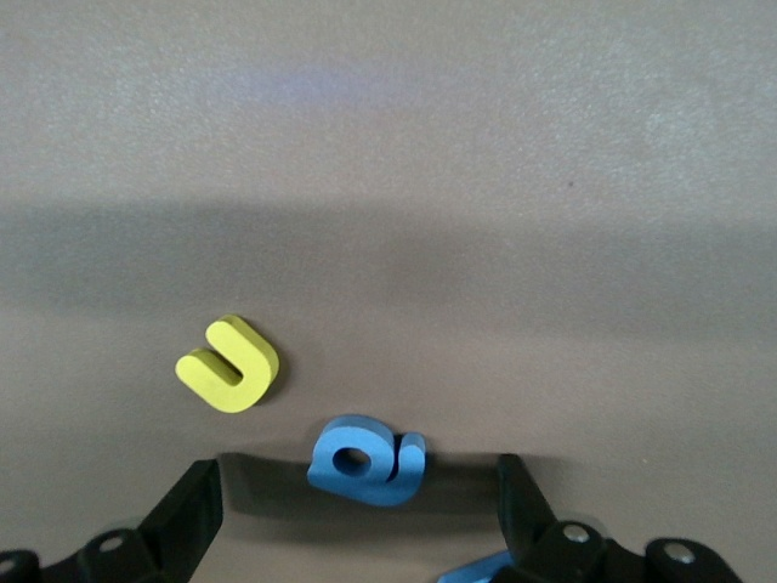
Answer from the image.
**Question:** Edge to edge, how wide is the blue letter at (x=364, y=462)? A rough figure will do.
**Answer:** 3 cm

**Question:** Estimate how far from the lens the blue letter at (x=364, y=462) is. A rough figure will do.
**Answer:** 15 cm

